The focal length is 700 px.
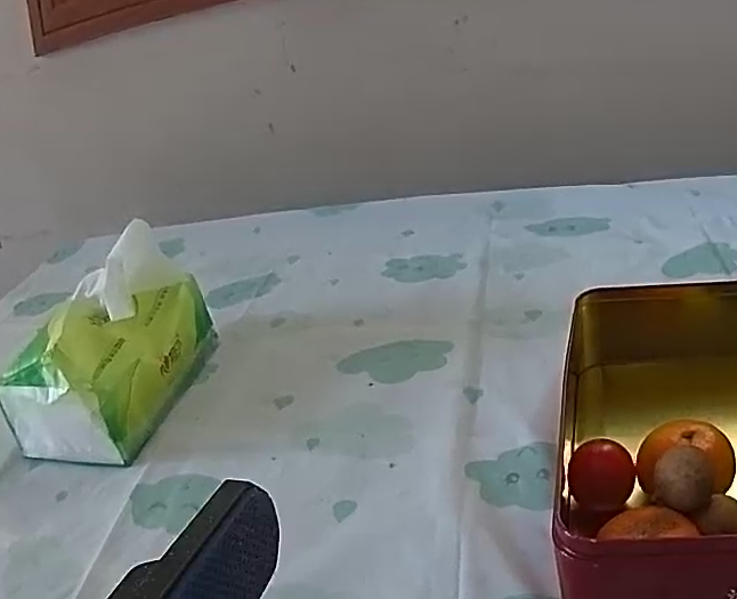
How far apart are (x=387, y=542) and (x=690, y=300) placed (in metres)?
0.198

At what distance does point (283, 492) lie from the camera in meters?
0.343

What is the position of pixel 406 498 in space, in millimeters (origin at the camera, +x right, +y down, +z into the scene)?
(15, 92, 320)

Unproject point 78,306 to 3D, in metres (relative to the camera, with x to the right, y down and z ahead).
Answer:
(-0.185, 0.005, 0.416)

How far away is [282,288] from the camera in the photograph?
556 mm

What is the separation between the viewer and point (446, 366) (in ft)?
1.346

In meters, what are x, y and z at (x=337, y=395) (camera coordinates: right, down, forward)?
(-0.019, 0.055, 0.408)

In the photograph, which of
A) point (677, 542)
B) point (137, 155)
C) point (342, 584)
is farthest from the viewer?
point (137, 155)

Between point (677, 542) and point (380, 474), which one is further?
point (380, 474)

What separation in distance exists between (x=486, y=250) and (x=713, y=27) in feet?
1.201

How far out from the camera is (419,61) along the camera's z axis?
0.729 metres

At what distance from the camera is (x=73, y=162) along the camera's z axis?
2.958 ft

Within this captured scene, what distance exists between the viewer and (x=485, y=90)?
0.725 meters

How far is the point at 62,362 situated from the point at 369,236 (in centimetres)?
30.7

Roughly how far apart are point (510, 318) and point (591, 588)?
0.246 m

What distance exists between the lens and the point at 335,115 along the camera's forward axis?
781 millimetres

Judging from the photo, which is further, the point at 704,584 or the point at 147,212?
the point at 147,212

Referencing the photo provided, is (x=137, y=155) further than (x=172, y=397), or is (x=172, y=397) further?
(x=137, y=155)

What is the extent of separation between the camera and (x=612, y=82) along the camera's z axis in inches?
26.89

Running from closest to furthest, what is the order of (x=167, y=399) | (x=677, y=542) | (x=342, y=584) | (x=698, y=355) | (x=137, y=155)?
(x=677, y=542)
(x=342, y=584)
(x=698, y=355)
(x=167, y=399)
(x=137, y=155)

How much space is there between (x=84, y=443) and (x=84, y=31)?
24.48 inches

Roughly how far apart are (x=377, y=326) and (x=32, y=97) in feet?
2.284

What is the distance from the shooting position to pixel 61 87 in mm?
857
